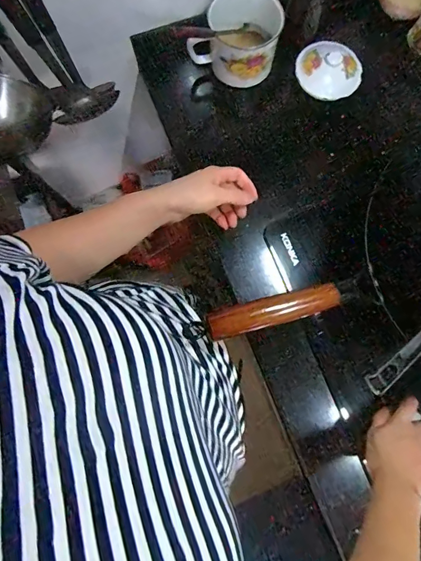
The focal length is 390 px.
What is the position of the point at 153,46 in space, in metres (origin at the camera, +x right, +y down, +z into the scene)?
(-0.101, -0.425, 0.636)

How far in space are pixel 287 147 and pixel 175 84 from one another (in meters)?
0.260

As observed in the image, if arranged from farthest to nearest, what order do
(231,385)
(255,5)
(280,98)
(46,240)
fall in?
1. (280,98)
2. (255,5)
3. (231,385)
4. (46,240)

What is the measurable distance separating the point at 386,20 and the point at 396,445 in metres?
0.726

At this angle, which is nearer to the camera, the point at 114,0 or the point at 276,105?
the point at 114,0

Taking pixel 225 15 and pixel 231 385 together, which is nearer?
pixel 231 385

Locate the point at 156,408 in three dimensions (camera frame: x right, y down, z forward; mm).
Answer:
(-38, 87, 311)

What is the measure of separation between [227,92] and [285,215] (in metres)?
0.280

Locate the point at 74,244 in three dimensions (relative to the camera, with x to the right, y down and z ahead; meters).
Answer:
(-0.156, -0.048, 0.456)

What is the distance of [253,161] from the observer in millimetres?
788

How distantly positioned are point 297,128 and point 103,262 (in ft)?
1.576

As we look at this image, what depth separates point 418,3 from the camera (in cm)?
64.5

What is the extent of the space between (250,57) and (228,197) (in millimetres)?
318

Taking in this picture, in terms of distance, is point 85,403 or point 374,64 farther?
point 374,64

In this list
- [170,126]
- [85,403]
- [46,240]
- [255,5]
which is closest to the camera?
[85,403]

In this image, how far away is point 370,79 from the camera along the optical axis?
2.109 ft

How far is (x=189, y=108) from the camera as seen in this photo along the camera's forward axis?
2.567ft

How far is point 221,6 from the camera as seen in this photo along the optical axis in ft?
1.949

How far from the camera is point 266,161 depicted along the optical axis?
0.778 meters

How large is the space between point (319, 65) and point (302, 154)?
169mm

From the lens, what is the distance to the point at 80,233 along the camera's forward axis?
1.481ft

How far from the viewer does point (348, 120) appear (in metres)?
0.676

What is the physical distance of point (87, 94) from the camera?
526mm
